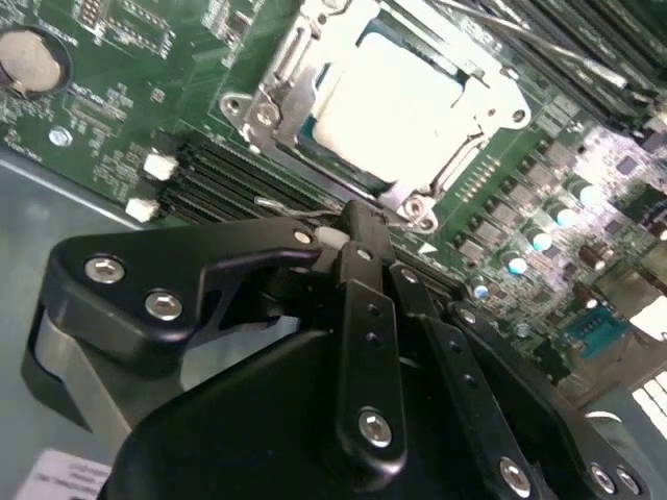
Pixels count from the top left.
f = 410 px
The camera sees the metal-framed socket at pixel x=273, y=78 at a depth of 14.8 cm.
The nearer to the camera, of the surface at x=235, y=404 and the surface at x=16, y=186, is the surface at x=235, y=404.
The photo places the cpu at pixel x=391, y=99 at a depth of 14.8 cm.
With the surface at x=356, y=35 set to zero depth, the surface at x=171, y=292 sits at -6.6 cm.
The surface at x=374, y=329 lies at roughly 8.7 cm from the camera.
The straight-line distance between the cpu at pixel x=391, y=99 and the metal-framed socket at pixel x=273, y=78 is 4.3 cm.
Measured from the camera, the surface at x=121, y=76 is 15.1 cm away.
